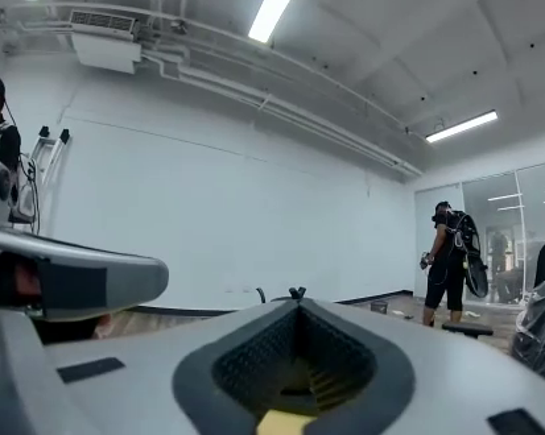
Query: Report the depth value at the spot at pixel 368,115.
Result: Approximately 10.7 ft.
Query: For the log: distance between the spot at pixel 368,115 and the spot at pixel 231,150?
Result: Approximately 8.8 ft.
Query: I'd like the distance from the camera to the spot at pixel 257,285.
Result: Approximately 9.5 ft.
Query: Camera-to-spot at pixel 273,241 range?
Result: Approximately 9.9 ft.
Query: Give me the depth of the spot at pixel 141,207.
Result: Approximately 8.0 ft.
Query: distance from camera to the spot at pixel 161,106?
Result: Approximately 8.4 ft.
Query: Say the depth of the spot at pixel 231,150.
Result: Approximately 9.6 ft.
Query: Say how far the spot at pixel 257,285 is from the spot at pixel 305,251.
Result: Approximately 3.0 ft.
